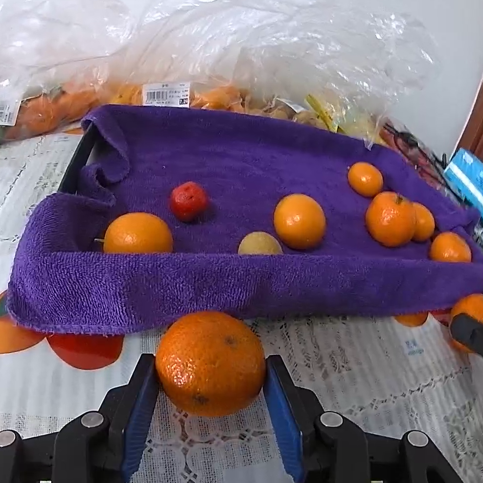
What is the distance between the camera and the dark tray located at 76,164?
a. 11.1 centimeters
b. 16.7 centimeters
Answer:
b
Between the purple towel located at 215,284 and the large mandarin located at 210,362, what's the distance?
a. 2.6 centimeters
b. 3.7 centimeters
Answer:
b
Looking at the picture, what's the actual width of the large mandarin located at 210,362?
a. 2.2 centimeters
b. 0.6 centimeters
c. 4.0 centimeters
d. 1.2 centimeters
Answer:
c
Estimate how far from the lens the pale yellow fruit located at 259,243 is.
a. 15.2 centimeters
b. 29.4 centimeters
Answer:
a
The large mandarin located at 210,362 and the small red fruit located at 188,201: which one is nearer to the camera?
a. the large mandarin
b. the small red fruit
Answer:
a
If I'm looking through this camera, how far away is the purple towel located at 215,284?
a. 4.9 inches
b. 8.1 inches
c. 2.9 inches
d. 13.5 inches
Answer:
a
